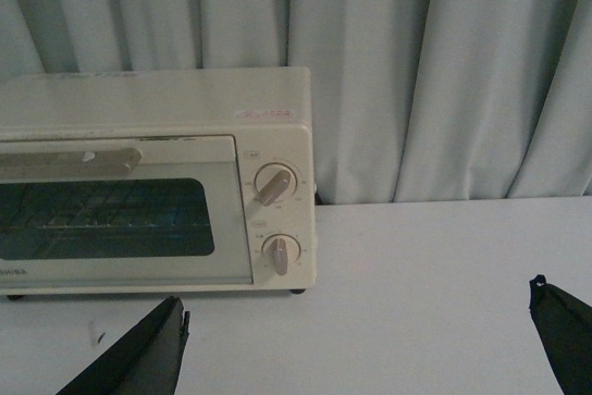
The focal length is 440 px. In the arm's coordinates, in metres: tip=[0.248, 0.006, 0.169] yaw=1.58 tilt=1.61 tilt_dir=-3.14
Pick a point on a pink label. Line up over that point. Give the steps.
Pink label: at (266, 113)
Where the gripper would land: below the picture
Error right in the picture: about -0.042 m
Error up in the picture: about 0.291 m
Picture right, in the arm's axes = (cos(yaw), sin(yaw)) = (cos(1.58), sin(1.58)) = (-0.009, 1.000)
Picture up, in the arm's axes = (-sin(yaw), cos(yaw)) = (-1.000, -0.009)
Move = error right * picture right + error up * picture up = -0.042 * (-0.009, 1.000) + 0.291 * (-1.000, -0.009) = (-0.291, -0.045) m
New position = tip + move = (0.248, 0.006) + (-0.291, -0.045) = (-0.043, -0.039) m
Distance to move = sqrt((-0.291)^2 + (-0.045)^2) = 0.294 m
Already lined up (within 0.02 m)? 0.294 >= 0.02, so no
